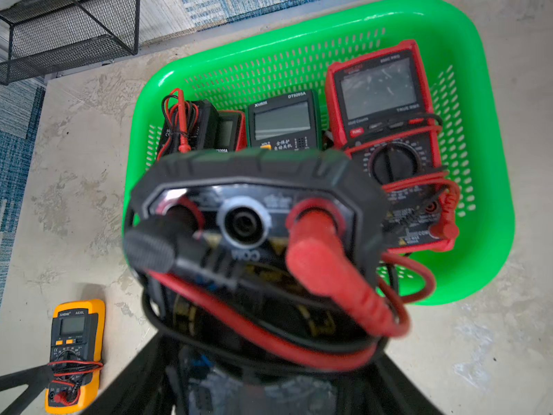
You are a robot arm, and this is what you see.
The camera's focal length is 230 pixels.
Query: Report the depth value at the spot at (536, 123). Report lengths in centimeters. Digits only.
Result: 27.9
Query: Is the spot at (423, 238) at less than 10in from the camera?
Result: yes
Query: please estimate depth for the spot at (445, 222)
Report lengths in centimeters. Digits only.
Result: 18.1
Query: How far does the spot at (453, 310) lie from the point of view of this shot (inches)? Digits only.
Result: 10.6
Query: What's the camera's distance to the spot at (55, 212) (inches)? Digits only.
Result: 17.5
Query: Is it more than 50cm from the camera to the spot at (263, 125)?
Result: no
